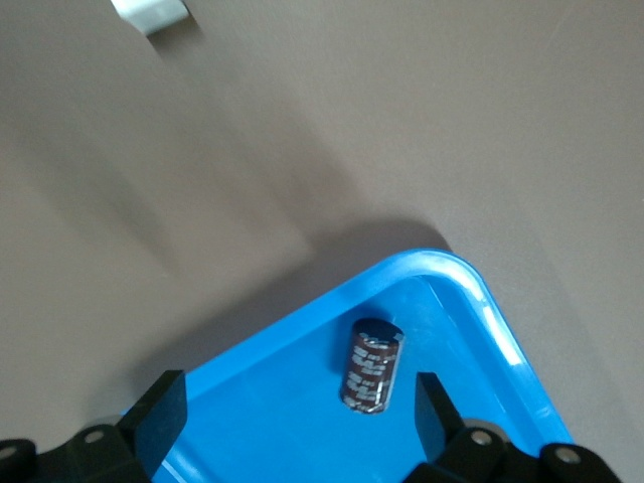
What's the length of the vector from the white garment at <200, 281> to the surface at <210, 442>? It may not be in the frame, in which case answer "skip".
skip
Between the surface at <601, 17> and the dark cylindrical capacitor at <373, 366>, how far is it? It may not be in the frame, in which case answer "skip".
about 20.8 centimetres
